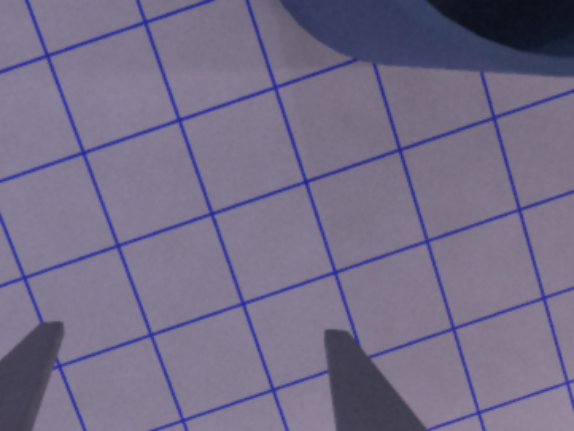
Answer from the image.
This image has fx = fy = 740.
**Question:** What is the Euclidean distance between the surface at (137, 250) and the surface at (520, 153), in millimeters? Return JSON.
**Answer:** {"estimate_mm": 120}

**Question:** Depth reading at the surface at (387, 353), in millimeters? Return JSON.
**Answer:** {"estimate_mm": 241}

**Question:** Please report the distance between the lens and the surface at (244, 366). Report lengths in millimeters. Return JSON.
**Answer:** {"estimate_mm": 235}

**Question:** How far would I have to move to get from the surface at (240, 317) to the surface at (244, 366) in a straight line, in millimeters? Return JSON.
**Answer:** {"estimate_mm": 16}

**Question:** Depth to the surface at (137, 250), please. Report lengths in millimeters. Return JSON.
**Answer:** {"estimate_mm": 223}

